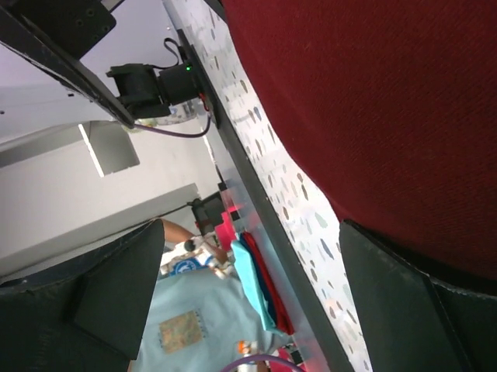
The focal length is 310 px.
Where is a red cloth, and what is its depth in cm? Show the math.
Position in the image: (283, 323)
Opposite edges: (250, 234), (287, 333)
Size in pixels = √((287 - 250)² + (333 - 234)²) = 106 px
Real size ≈ 24.5 cm
Depth = focal length · real size / size in pixels = 310 · 24.5 / 106 = 71.7 cm
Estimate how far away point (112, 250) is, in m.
0.102
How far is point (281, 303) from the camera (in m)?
0.685
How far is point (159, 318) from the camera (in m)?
1.012
